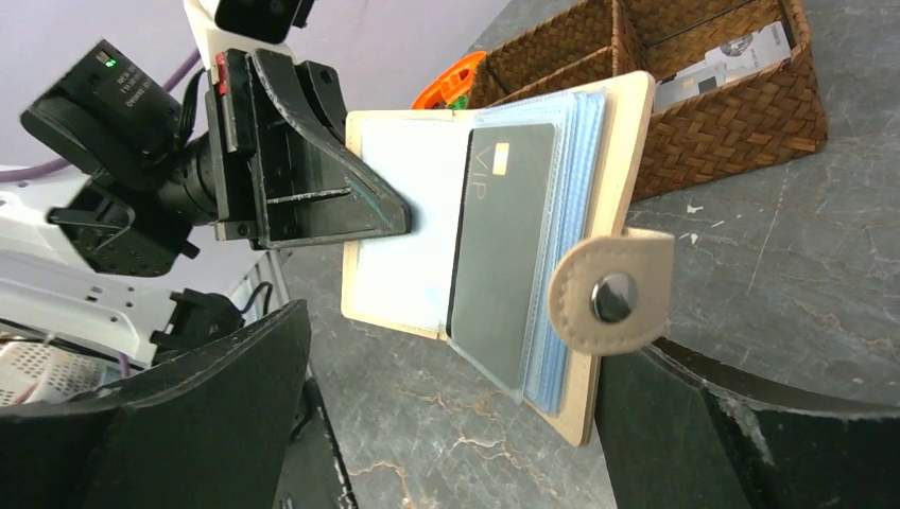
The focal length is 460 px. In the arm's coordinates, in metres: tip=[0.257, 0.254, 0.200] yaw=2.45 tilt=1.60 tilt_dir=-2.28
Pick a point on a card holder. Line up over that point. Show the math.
Card holder: at (433, 217)
Where the gripper would land: (482, 337)
Error right in the picture ≈ -0.012 m
Error up in the picture ≈ 0.057 m
Picture right, in the arm's axes = (cos(yaw), sin(yaw)) = (cos(2.45), sin(2.45)) = (-0.770, 0.638)
Picture up, in the arm's axes = (-sin(yaw), cos(yaw)) = (-0.638, -0.770)
Move = error right × picture right + error up × picture up = -0.012 × (-0.770, 0.638) + 0.057 × (-0.638, -0.770) = (-0.027, -0.052) m
Goal = tip + move = (0.257, 0.254) + (-0.027, -0.052) = (0.230, 0.202) m
Length of the move = √((-0.027)² + (-0.052)²) = 0.059 m
Already lined up (within 0.02 m)? 0.059 ≥ 0.02, so no
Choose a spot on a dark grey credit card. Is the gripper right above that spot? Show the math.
Dark grey credit card: at (499, 255)
Where the gripper would land: (482, 337)
Error right in the picture ≈ 0.018 m
Error up in the picture ≈ 0.019 m
Picture right, in the arm's axes = (cos(yaw), sin(yaw)) = (cos(2.45), sin(2.45)) = (-0.770, 0.638)
Picture up, in the arm's axes = (-sin(yaw), cos(yaw)) = (-0.638, -0.770)
Move = error right × picture right + error up × picture up = 0.018 × (-0.770, 0.638) + 0.019 × (-0.638, -0.770) = (-0.026, -0.003) m
Goal = tip + move = (0.257, 0.254) + (-0.026, -0.003) = (0.231, 0.251) m
Length of the move = √((-0.026)² + (-0.003)²) = 0.026 m
Lined up (within 0.02 m)? 0.026 ≥ 0.02, so no
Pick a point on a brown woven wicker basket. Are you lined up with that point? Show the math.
Brown woven wicker basket: at (732, 117)
Where the gripper would land: (482, 337)
Error right in the picture ≈ 0.123 m
Error up in the picture ≈ 0.165 m
Picture right, in the arm's axes = (cos(yaw), sin(yaw)) = (cos(2.45), sin(2.45)) = (-0.770, 0.638)
Picture up, in the arm's axes = (-sin(yaw), cos(yaw)) = (-0.638, -0.770)
Move = error right × picture right + error up × picture up = 0.123 × (-0.770, 0.638) + 0.165 × (-0.638, -0.770) = (-0.200, -0.049) m
Goal = tip + move = (0.257, 0.254) + (-0.200, -0.049) = (0.057, 0.205) m
Length of the move = √((-0.200)² + (-0.049)²) = 0.206 m
Lined up (within 0.02 m)? 0.206 ≥ 0.02, so no
